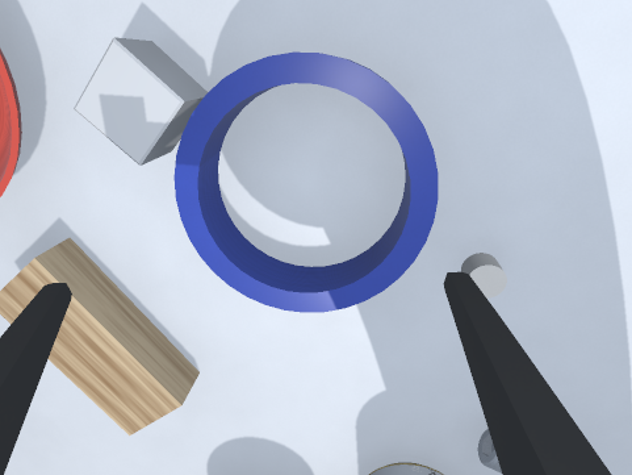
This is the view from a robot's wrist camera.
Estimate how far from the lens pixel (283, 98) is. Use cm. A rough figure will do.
17
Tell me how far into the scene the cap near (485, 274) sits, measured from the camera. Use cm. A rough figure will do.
17
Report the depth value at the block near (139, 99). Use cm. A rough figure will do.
14
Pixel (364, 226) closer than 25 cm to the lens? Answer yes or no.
yes
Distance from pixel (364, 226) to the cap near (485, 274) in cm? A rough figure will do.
5
